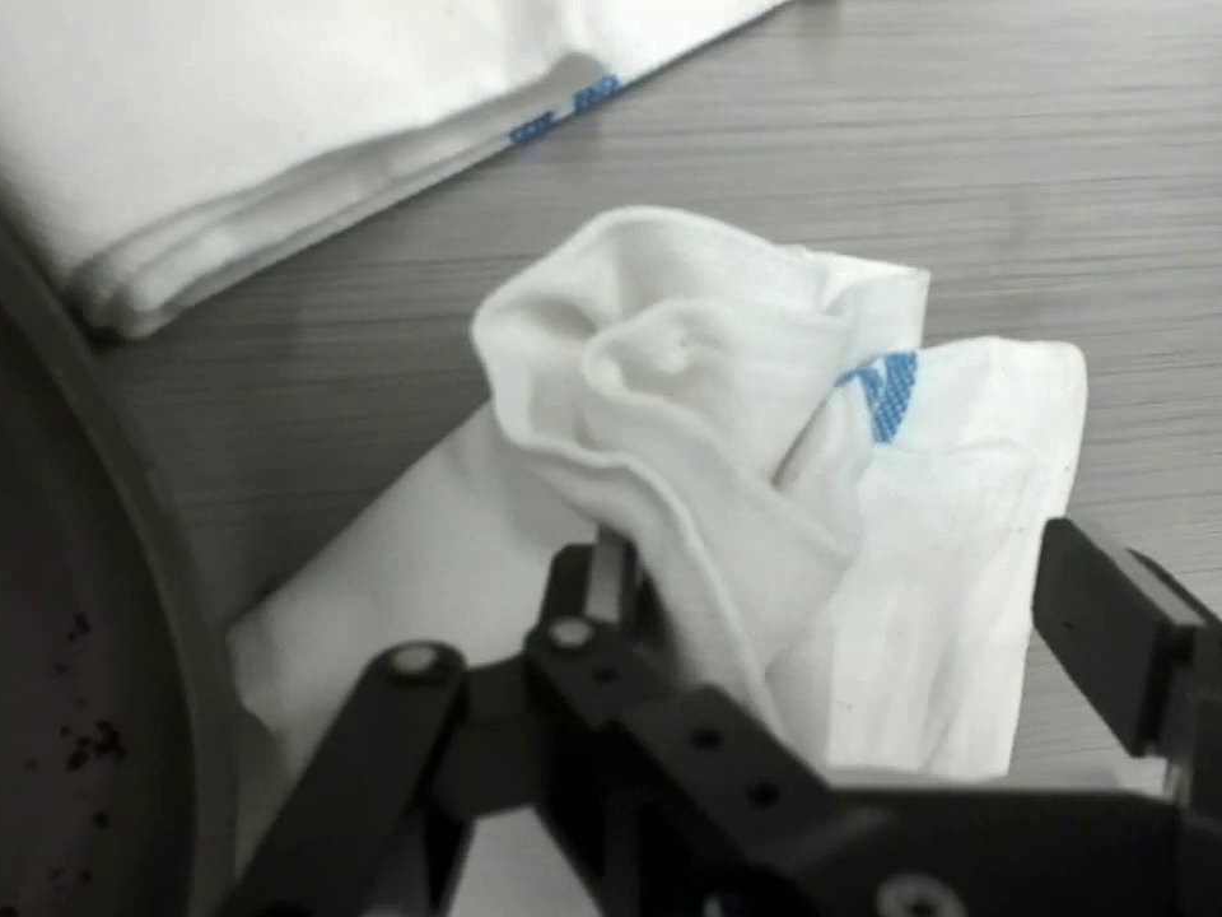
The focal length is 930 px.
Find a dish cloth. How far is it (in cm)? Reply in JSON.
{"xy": [824, 466], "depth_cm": 16.1}
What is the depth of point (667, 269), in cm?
15.9
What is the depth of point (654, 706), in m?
0.099
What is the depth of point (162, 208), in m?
0.154
